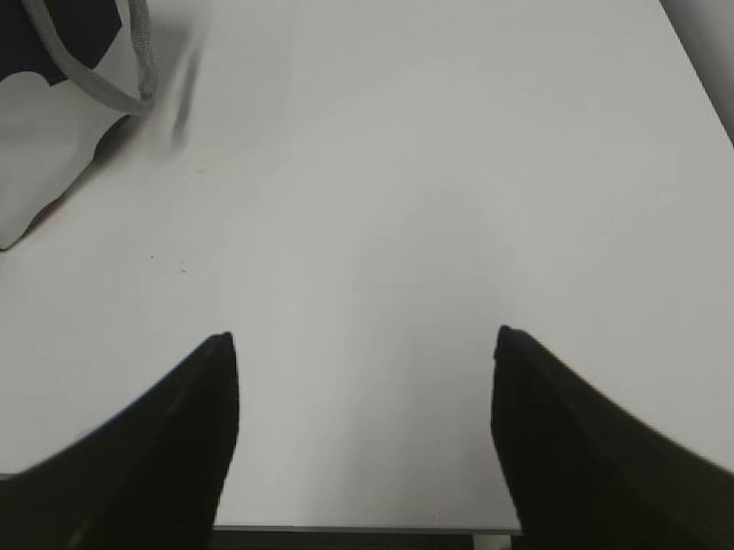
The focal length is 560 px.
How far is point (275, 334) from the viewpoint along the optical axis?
0.38 meters

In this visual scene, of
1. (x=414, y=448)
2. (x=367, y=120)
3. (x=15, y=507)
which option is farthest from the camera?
(x=367, y=120)

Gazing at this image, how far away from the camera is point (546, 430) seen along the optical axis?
9.2cm

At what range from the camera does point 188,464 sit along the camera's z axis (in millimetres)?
91

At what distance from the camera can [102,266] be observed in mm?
411

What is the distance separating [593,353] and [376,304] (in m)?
0.14

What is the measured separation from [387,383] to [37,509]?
300 mm

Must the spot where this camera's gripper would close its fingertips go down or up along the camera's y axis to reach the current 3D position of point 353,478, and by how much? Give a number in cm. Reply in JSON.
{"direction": "down", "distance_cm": 10.3}

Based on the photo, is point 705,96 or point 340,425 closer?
point 340,425

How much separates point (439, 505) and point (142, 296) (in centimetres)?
24.1

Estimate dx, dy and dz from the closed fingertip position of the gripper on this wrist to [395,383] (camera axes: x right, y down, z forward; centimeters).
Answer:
(1.7, 5.6, 23.3)

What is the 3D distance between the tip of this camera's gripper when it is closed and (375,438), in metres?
0.23

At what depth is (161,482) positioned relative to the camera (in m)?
0.08

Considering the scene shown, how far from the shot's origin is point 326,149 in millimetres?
475

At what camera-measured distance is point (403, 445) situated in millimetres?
333

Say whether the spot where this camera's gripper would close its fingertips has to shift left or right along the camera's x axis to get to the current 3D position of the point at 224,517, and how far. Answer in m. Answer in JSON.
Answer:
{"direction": "left", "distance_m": 0.079}

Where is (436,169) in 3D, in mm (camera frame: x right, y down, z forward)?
(55, -70, 458)

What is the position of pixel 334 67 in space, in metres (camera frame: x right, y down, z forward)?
(-0.034, -0.179, 0.538)

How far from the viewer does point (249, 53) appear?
553 mm

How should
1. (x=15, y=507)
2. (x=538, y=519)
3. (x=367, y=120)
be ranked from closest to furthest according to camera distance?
1. (x=15, y=507)
2. (x=538, y=519)
3. (x=367, y=120)

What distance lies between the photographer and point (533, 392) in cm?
9.6

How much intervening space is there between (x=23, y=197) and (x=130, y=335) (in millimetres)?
132

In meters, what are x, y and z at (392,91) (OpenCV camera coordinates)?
(0.021, -0.150, 0.515)

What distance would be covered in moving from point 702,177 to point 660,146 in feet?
0.14

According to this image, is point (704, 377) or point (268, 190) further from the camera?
point (268, 190)

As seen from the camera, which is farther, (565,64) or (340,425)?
(565,64)
